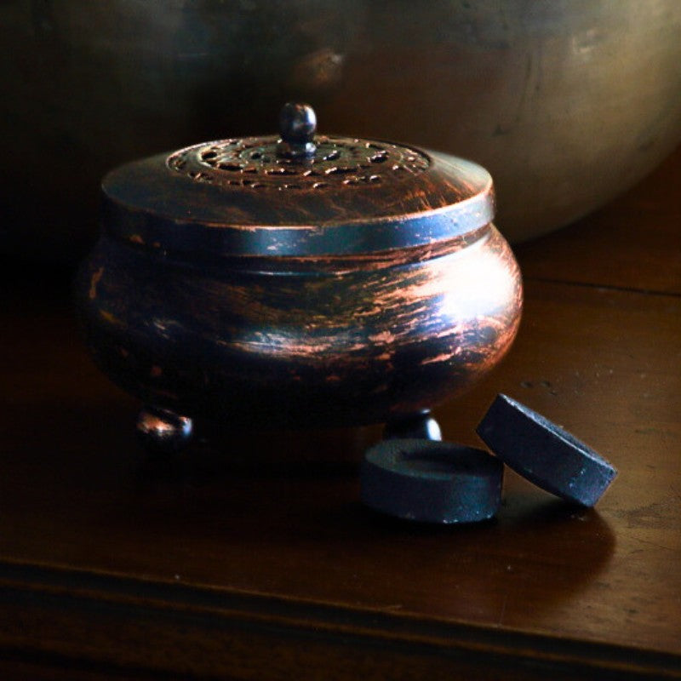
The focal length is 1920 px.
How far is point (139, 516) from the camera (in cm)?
47.4
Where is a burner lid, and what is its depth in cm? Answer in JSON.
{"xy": [296, 196], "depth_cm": 47.1}
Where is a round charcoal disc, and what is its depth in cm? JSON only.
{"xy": [432, 480], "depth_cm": 46.1}
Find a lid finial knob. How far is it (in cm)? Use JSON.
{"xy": [297, 131], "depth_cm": 50.1}
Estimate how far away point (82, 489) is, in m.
0.489
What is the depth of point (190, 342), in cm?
46.4
